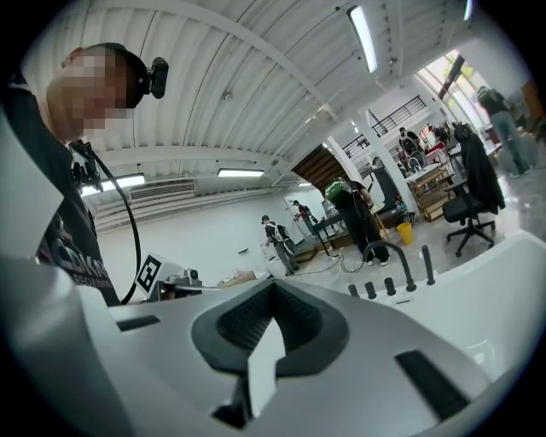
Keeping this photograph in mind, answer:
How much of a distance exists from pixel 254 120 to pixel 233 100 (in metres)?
0.497

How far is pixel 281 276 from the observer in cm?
296.4

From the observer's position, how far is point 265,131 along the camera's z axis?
195.0 cm

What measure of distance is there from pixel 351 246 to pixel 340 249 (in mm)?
271

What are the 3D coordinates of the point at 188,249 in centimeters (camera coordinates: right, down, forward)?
(-178.7, 69.0, 235.6)

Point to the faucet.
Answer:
[406,268]

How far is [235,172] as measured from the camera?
2.196 metres

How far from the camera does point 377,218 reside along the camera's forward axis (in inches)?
64.83

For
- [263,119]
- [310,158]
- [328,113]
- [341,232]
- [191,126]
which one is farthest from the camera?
[310,158]

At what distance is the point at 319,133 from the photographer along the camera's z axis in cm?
250.6

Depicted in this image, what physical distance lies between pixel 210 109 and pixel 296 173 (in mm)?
2964

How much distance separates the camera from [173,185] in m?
1.881

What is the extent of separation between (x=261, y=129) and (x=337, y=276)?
2.615 m

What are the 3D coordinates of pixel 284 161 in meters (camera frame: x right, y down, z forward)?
(0.262, -1.352, 3.024)

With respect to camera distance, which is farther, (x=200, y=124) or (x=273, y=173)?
(x=273, y=173)

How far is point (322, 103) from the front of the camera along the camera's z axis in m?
1.666

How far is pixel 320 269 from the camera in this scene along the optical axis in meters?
2.299

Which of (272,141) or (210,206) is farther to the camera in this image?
(210,206)
